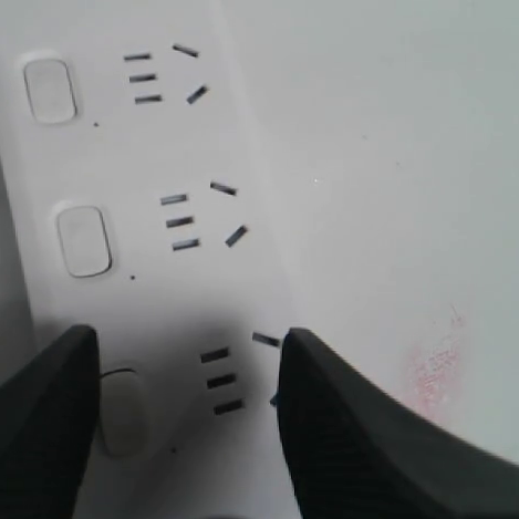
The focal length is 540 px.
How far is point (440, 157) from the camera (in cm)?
20.3
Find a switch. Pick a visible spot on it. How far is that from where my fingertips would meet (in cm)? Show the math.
Where the fingertips would meet: pixel (190, 396), depth ≈ 12.0 cm
Switch: pixel (120, 411), depth ≈ 12.9 cm
Forward = object depth - fingertip depth = 12.9 - 12.0 = 0.9 cm
Right of the fingertips ≈ -1.6 cm
Down from the fingertips ≈ 0.6 cm
Total distance = √(forward² + right² + down²) = √(0.9² + (-1.6)² + 0.6²) = 1.9 cm
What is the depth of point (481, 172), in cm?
20.6
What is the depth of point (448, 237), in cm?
19.7
